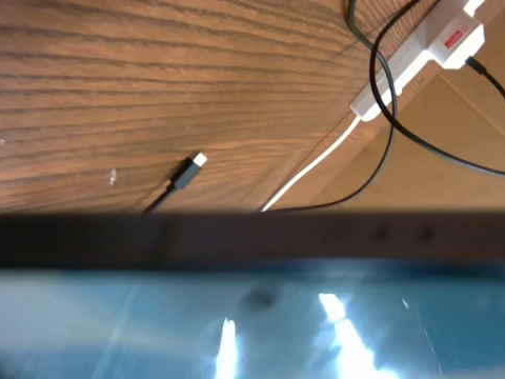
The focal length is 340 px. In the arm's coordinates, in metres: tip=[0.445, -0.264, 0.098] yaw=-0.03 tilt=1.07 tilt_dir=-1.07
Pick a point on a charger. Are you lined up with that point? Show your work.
Charger: at (192, 166)
Spot straight below the gripper: (72, 65)
Error right in the image ≈ 0.010 m
Error up in the image ≈ -0.117 m
Image right, in the arm's axes = (cos(yaw), sin(yaw)) = (cos(-0.03), sin(-0.03)) = (1.000, -0.030)
Image up, in the arm's axes = (-sin(yaw), cos(yaw)) = (0.030, 1.000)
Move = error right · image right + error up · image up = 0.010 · (1.000, -0.030) + (-0.117) · (0.030, 1.000) = (0.006, -0.117) m
Target = tip + move = (0.445, -0.264) + (0.006, -0.117) = (0.451, -0.381) m
Distance to move = √(0.006² + (-0.117)²) = 0.117 m
Lined up (within 0.02 m)? 0.117 ≥ 0.02, so no
